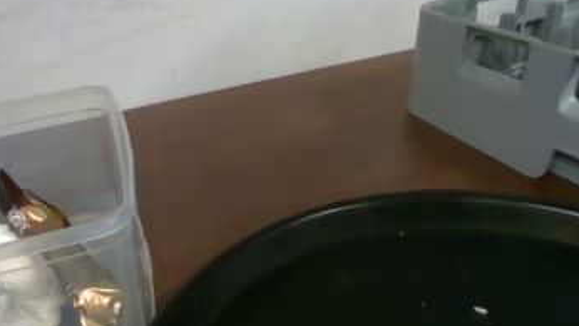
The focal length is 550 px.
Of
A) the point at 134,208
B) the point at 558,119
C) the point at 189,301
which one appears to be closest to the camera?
the point at 134,208

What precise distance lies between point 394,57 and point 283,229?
0.40 meters

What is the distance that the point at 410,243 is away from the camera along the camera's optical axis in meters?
0.38

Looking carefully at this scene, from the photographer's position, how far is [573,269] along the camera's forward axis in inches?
14.03

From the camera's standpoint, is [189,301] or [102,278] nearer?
[102,278]

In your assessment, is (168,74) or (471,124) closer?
(471,124)

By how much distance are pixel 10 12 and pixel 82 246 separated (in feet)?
1.28

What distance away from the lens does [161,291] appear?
1.155ft

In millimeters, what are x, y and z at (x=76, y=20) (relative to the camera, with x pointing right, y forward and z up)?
(-224, 547, 150)

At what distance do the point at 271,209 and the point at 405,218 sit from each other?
10.0 cm

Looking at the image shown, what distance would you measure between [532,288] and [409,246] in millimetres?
75

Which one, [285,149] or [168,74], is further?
[168,74]

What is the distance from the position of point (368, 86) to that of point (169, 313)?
15.82 inches

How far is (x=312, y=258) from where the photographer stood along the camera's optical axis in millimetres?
367

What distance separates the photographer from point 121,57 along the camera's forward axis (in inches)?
22.92

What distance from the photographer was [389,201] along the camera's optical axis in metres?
0.40

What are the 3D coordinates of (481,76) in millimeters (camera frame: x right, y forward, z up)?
(155, 475, 71)

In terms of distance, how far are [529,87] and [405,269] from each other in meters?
0.18

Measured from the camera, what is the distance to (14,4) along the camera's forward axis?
0.52 meters

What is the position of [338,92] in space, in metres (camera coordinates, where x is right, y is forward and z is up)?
(0.052, 0.617, 0.077)

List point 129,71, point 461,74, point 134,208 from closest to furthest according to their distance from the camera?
point 134,208 < point 461,74 < point 129,71

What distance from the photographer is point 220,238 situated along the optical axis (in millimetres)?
401

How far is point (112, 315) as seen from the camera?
28.3 centimetres
